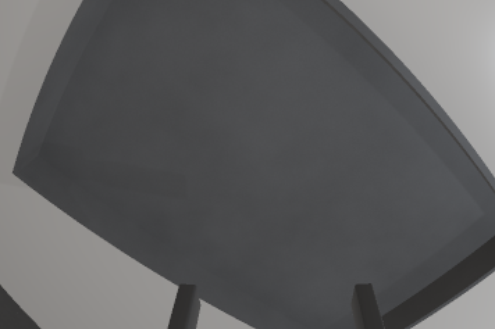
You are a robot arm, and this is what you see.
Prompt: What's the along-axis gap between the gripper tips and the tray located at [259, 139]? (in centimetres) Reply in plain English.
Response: Roughly 6.1 centimeters.

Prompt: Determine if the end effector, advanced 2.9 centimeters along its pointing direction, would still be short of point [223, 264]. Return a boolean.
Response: true

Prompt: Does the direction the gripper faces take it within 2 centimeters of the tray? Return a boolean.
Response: false

